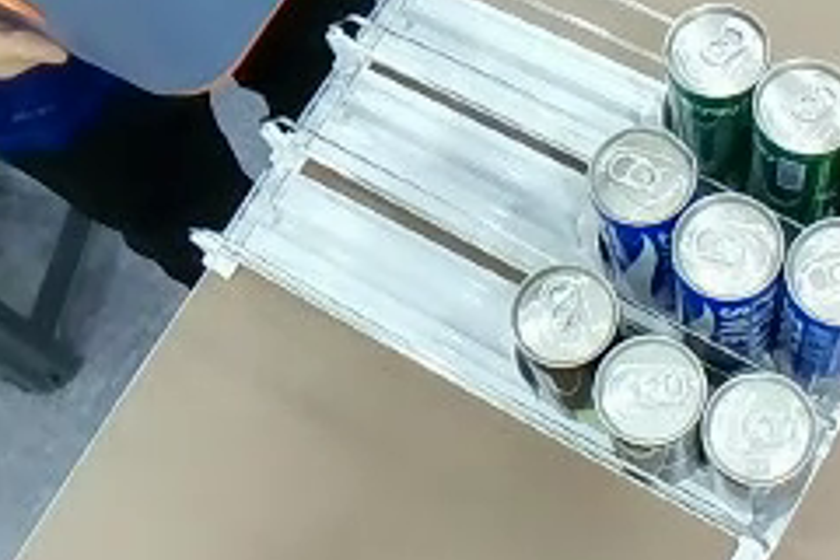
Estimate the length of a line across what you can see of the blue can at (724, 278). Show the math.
Physical span ≈ 4.6 cm
Endpoints: (677, 278), (778, 278)
Span in the image = 778 − 677 = 101 px
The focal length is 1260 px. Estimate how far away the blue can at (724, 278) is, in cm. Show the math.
Depth = focal length × physical span / span in the image = 1260 × 4.6 / 101 = 57.4 cm
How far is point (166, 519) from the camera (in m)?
0.727
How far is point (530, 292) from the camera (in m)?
0.593
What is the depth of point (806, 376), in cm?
62.0
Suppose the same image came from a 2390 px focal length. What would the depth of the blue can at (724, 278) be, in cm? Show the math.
Depth = focal length × physical span / span in the image = 2390 × 4.6 / 101 = 108.9 cm
